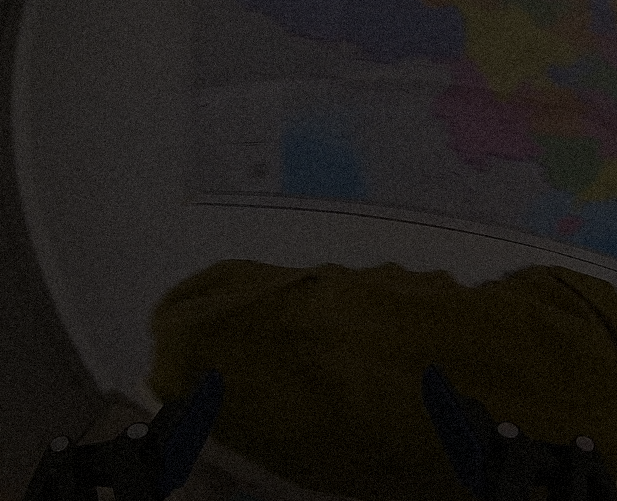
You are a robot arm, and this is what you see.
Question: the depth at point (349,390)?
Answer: 186 mm

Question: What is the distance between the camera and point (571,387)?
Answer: 139 mm

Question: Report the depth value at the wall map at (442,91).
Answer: 262 mm

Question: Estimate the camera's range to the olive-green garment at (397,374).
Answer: 194 mm

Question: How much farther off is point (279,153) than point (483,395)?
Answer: 195 mm

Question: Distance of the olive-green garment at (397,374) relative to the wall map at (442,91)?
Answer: 278 mm

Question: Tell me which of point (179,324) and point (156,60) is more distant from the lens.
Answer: point (156,60)

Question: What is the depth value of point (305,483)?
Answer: 144 mm

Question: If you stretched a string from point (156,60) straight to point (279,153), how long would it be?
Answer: 269 mm

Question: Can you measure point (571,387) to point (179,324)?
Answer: 303 mm

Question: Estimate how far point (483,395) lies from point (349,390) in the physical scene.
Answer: 98 mm

